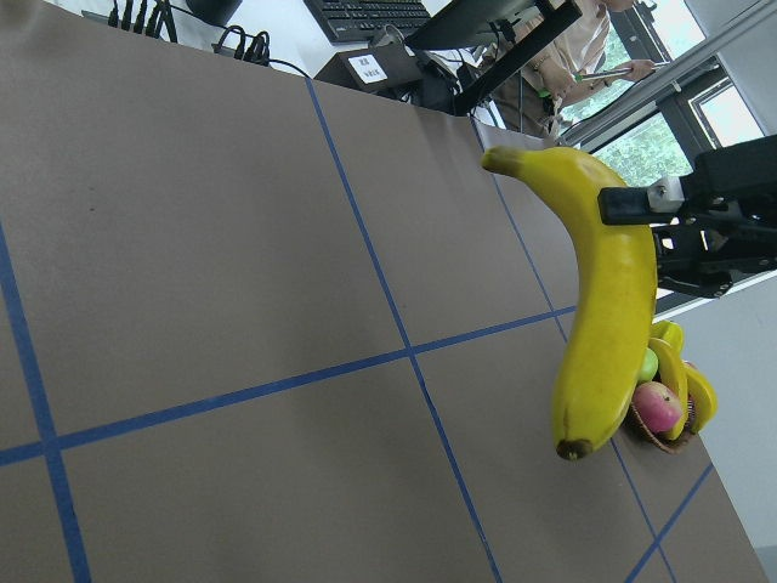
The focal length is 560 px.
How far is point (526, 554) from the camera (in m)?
0.677
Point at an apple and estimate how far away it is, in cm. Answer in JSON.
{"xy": [659, 407], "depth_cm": 94.1}
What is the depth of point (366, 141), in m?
0.800
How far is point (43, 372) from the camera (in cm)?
40.2
